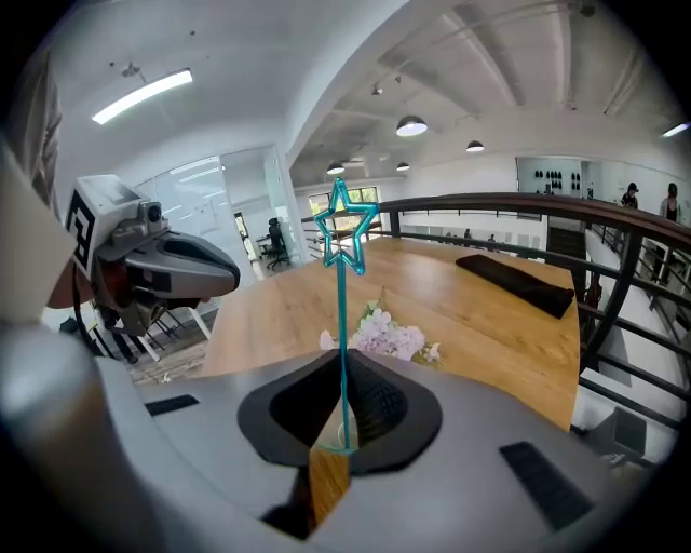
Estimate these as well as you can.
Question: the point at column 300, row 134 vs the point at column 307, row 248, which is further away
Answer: It's the point at column 307, row 248.

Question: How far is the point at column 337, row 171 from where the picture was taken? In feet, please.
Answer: Looks like 13.9 ft.

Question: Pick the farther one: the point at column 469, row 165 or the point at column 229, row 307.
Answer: The point at column 469, row 165 is further.

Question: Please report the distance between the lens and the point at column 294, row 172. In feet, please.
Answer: Around 14.8 ft.

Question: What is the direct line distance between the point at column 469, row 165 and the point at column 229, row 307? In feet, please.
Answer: Just about 23.0 ft.

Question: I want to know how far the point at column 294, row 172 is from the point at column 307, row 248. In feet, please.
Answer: I'd say 10.9 ft.

